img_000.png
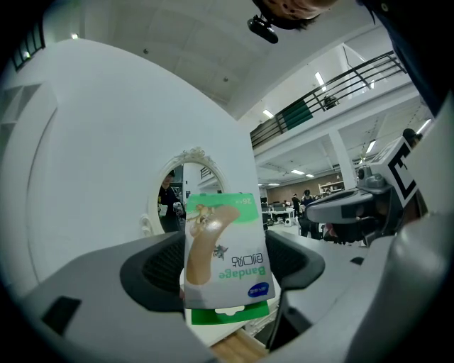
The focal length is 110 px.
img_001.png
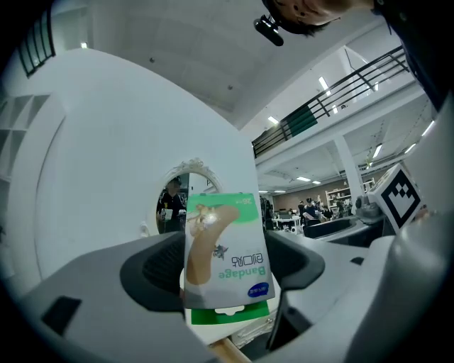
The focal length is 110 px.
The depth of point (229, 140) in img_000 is 0.99 metres.
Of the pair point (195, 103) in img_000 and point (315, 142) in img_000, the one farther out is point (315, 142) in img_000.
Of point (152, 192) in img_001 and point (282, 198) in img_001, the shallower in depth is point (152, 192) in img_001.
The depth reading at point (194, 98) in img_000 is 0.84 metres.
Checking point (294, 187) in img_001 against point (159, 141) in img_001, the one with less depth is point (159, 141) in img_001.
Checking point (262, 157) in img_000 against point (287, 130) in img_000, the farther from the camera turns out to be point (262, 157) in img_000.
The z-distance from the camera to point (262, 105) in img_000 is 4.34 metres.
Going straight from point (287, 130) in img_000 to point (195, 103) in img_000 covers 2.98 metres.
